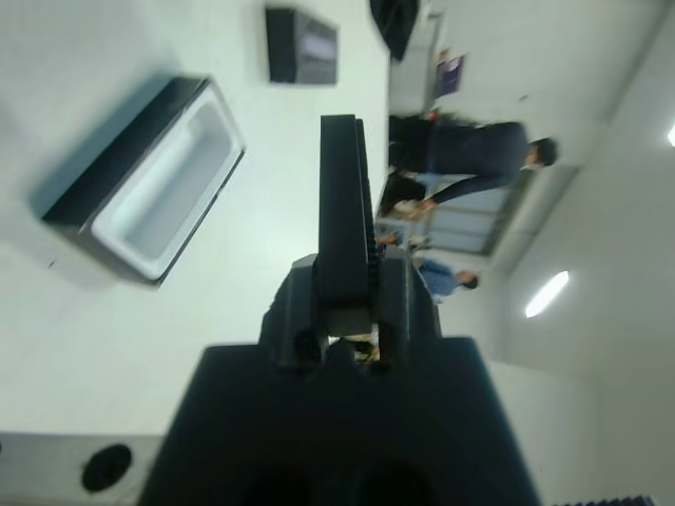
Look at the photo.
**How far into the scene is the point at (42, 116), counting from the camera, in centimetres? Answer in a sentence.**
It's roughly 11.2 centimeters from the lens.

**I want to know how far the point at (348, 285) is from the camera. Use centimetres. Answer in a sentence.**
The point at (348, 285) sits about 9.3 centimeters away.

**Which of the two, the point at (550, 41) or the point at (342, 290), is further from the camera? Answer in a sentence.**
The point at (550, 41) is deeper.

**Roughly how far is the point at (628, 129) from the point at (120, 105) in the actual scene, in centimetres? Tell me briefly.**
Best guess: 424.1 centimeters.

